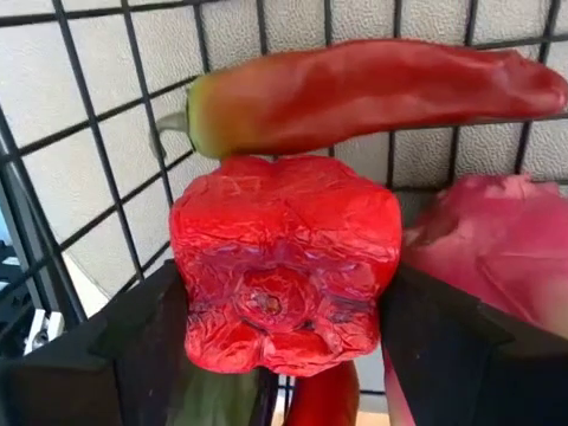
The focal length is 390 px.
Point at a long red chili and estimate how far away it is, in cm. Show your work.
Pixel: (370, 88)
Edges: (349, 40), (362, 134)
Apparent size = sqrt((362 - 349)**2 + (134 - 40)**2) = 95 px
Actual size ~ 3.1 cm
Distance = focal length * actual size / apparent size = 390 * 3.1 / 95 = 12.7 cm
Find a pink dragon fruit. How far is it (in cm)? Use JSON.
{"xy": [524, 256], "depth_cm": 11.0}
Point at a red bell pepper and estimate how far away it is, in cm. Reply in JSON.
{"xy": [275, 266], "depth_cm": 9.3}
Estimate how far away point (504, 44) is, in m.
0.138
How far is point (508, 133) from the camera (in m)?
0.152
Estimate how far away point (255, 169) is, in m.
0.104
